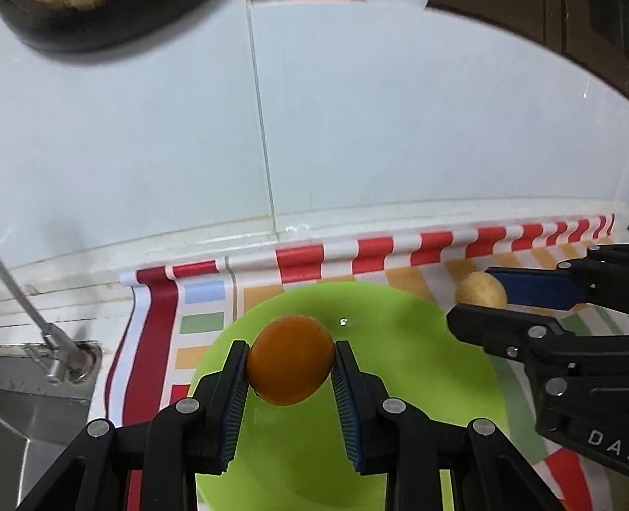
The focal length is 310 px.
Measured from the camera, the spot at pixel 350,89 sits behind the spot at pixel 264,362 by 12 cm.
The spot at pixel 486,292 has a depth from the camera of 12 cm.
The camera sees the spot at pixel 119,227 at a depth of 25 cm.
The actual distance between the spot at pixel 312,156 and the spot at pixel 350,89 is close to 7 cm.
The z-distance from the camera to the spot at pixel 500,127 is 25 cm.
